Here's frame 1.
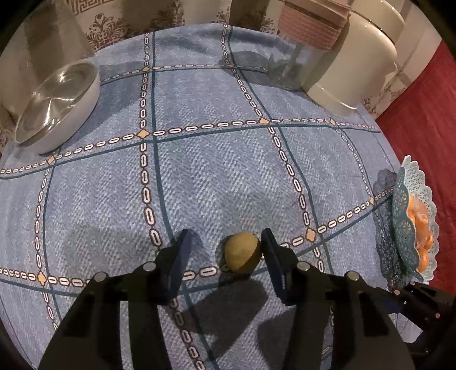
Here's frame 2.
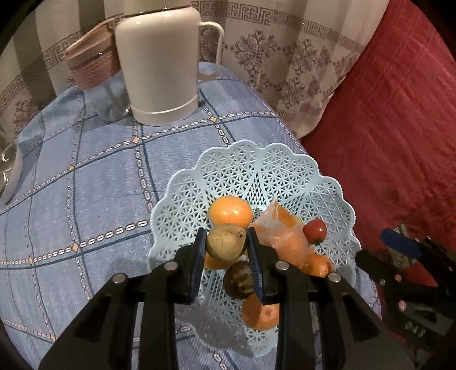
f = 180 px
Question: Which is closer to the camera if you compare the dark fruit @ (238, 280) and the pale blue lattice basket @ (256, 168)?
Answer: The dark fruit.

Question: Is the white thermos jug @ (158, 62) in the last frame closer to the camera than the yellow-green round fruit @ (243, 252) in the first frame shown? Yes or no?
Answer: No.

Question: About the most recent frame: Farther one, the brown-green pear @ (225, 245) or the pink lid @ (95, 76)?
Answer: The pink lid.

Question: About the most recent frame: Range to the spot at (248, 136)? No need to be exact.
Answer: 26 cm.

